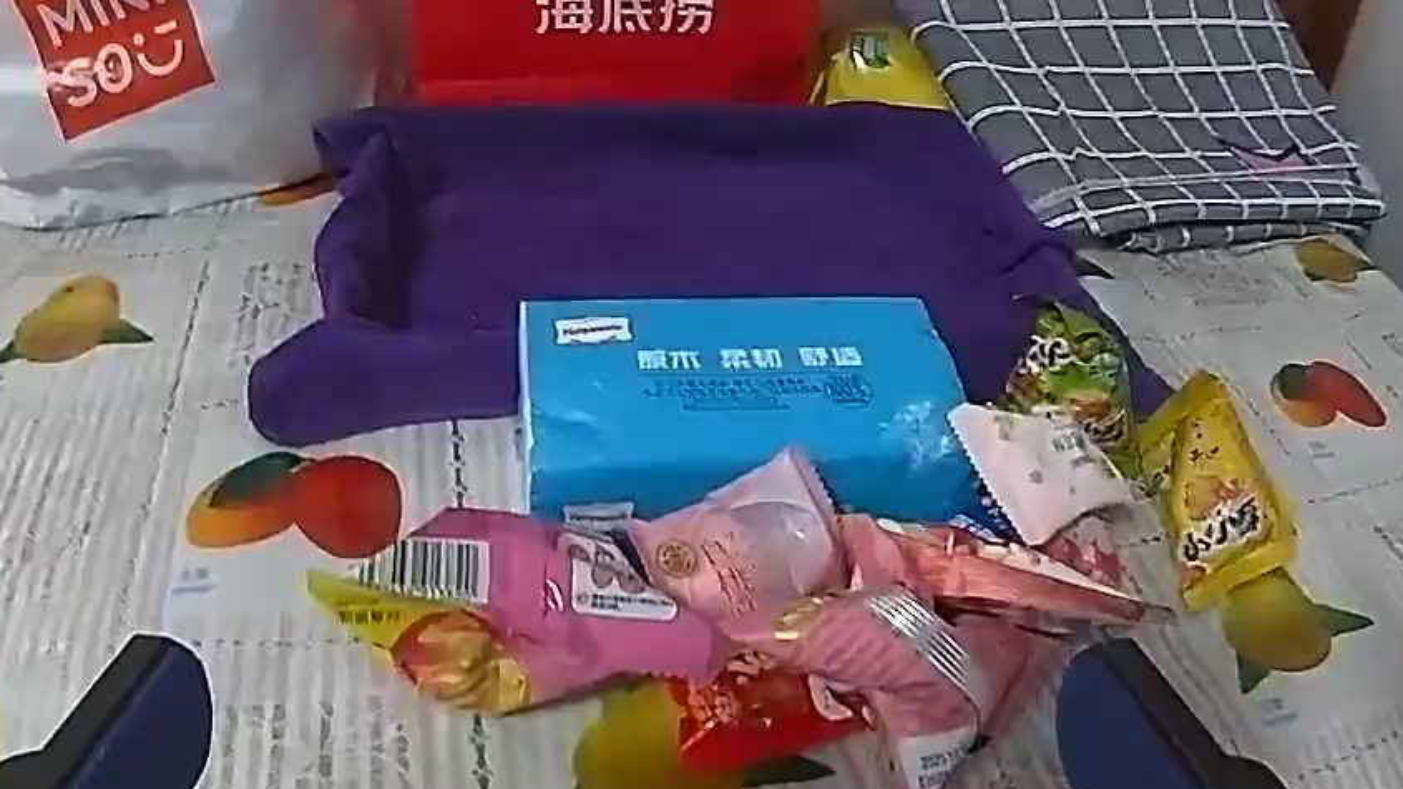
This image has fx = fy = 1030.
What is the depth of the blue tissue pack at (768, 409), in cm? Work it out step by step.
Actual size ≈ 14.3 cm
Opposite edges: (523, 409), (950, 409)
Size in the image = 950 - 523 = 427 px
Distance from the camera = focal length × actual size / size in the image = 1030 × 14.3 / 427 = 34.5 cm
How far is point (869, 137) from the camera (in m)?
0.567
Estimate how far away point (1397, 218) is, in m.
0.646
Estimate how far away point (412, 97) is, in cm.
58.7
